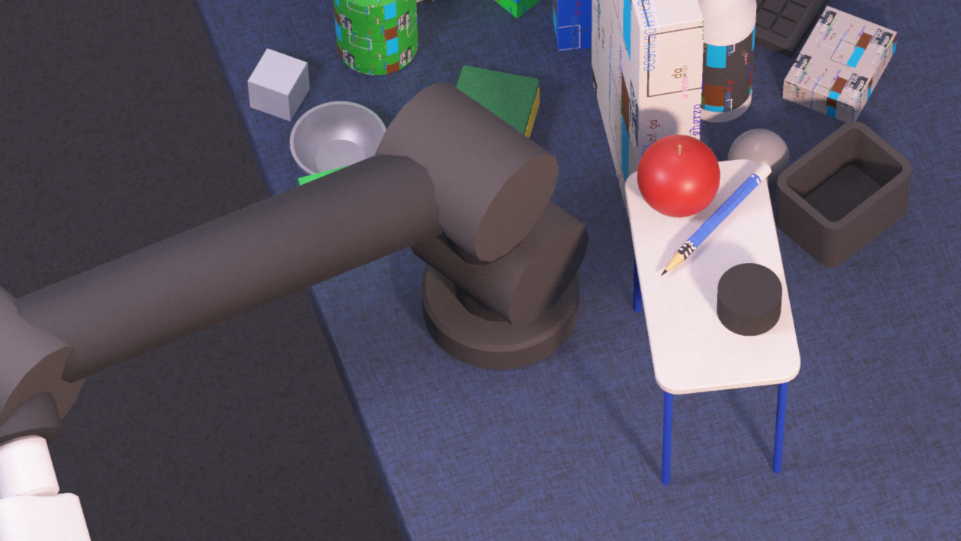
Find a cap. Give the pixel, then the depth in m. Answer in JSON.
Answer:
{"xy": [749, 299], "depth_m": 3.434}

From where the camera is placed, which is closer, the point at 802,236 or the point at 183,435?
the point at 802,236

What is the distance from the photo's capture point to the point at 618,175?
3.743 m

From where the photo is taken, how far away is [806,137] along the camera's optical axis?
3772mm

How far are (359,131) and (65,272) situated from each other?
851 mm

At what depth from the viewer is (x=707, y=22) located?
3.675 metres

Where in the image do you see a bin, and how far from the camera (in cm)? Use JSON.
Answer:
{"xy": [842, 194], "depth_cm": 373.3}

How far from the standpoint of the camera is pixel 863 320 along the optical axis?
12.015ft

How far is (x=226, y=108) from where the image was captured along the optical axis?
4.663m

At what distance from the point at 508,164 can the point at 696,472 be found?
13.44 inches

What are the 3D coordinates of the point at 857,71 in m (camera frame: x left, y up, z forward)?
(-0.329, 0.174, 3.777)

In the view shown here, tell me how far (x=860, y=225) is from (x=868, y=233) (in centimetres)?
2.5

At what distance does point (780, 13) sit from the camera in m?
3.832

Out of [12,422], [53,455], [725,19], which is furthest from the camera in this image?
[53,455]

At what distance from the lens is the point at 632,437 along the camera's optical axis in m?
3.600

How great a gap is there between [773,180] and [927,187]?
5.45 inches

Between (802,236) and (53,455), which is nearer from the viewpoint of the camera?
(802,236)

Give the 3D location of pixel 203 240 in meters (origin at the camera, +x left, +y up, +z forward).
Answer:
(0.219, 0.024, 3.416)

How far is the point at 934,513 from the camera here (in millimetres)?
3553
